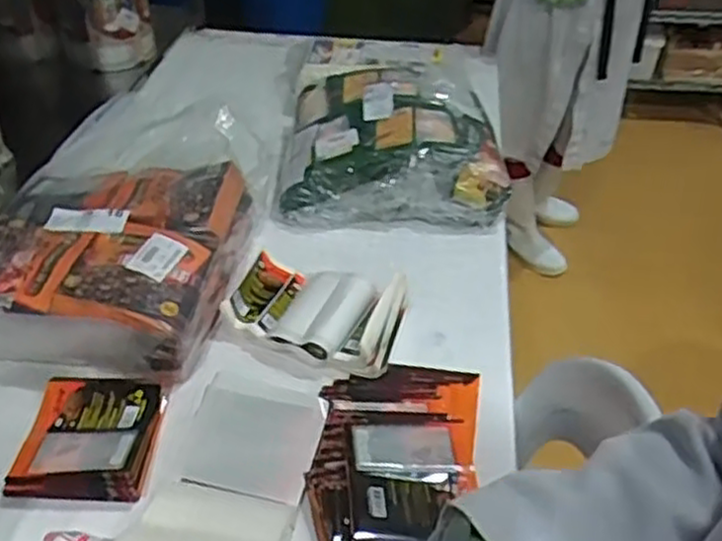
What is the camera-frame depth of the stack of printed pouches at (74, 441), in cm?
87.0
